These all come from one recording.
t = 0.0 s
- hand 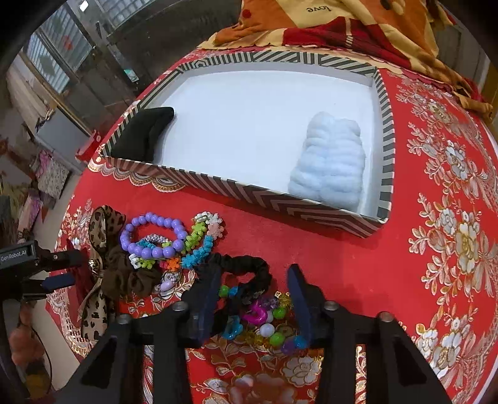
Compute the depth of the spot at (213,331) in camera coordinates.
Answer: Around 0.104 m.
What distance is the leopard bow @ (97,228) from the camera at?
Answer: Depth: 0.140 m.
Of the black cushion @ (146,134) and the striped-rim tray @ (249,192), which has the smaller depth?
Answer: Pretty sure it's the striped-rim tray.
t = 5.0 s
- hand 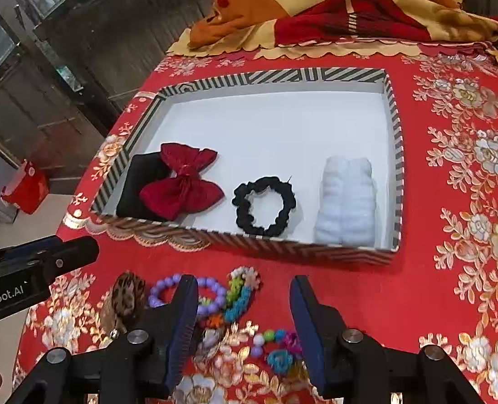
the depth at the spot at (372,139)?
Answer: Estimated at 0.273 m.
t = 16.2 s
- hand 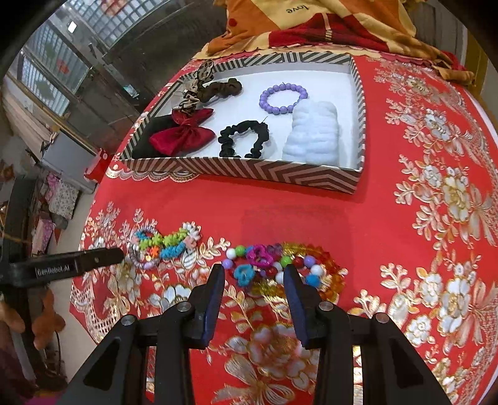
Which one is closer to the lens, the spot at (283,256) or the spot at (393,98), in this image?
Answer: The spot at (283,256) is in front.
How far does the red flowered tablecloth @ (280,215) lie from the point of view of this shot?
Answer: Roughly 0.167 m.
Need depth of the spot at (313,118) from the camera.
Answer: The camera is 0.141 m from the spot at (313,118).
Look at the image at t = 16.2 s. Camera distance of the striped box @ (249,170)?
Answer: Around 0.168 m.
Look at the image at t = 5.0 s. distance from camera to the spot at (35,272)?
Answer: About 0.097 m.
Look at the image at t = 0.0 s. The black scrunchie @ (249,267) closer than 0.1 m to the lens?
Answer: No
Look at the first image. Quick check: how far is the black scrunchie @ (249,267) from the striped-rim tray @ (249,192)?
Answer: About 0.051 m, straight-line.
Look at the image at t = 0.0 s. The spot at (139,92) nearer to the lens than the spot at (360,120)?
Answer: No
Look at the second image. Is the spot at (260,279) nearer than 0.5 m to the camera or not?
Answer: Yes
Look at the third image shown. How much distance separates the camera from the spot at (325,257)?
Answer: Roughly 0.137 m.
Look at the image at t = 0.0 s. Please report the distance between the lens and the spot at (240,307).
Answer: Around 0.104 m.
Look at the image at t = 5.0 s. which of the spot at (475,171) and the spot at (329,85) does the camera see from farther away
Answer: The spot at (329,85) lies farther out.
